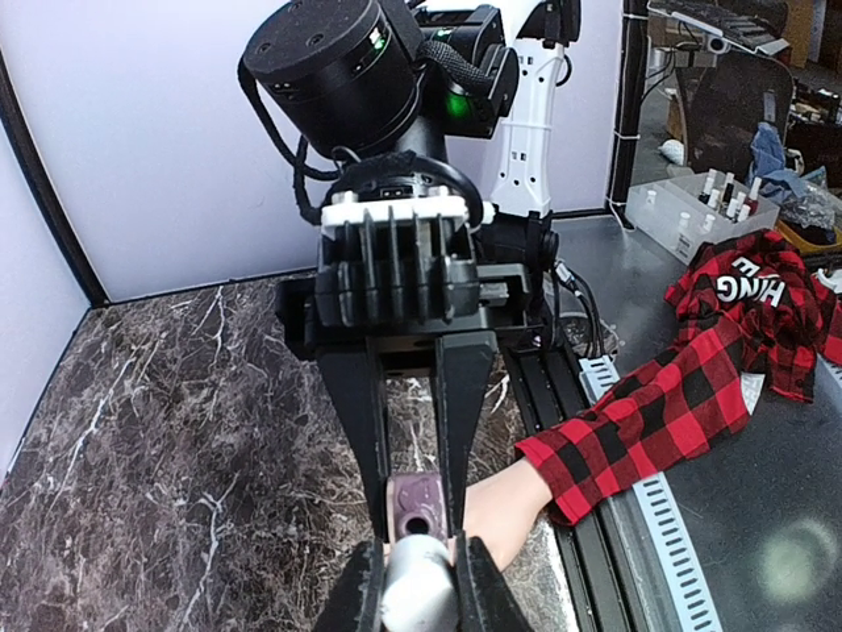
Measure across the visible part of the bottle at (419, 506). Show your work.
Actual size ≈ 1.9 cm
Edge pixels: (387, 509), (444, 505)
Apparent size = sqrt((444 - 387)^2 + (509 - 505)^2) = 57 px
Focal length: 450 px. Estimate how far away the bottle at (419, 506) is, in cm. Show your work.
Distance = focal length * actual size / apparent size = 450 * 1.9 / 57 = 15.0 cm
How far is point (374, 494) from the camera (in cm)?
15.7
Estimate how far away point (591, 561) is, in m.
0.339
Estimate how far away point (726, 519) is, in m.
0.336
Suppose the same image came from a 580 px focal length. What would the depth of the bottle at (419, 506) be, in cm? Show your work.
Distance = focal length * actual size / apparent size = 580 * 1.9 / 57 = 19.3 cm
